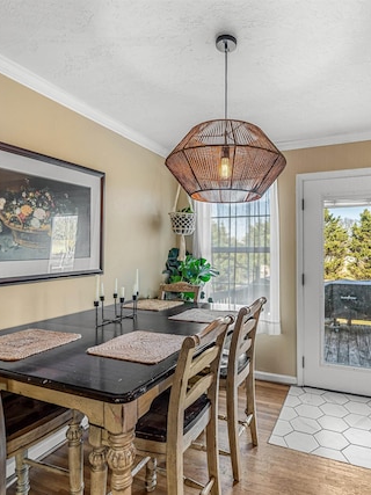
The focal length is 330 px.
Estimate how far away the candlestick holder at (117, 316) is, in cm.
227.1
